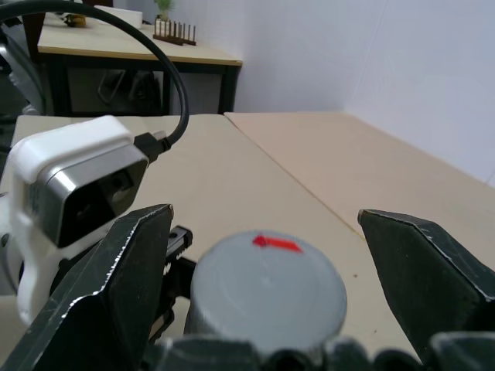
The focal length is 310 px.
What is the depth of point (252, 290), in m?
0.08
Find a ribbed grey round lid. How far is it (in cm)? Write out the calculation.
Position in the image: (267, 289)
Opposite edges: (194, 272), (345, 313)
Apparent span = sqrt((345 - 194)^2 + (313 - 272)^2) = 156 px
Actual span ≈ 4.4 cm
Distance from the camera = focal length * actual span / apparent span = 310 * 4.4 / 156 = 8.7 cm
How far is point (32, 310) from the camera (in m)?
0.14
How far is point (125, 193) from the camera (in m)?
0.14
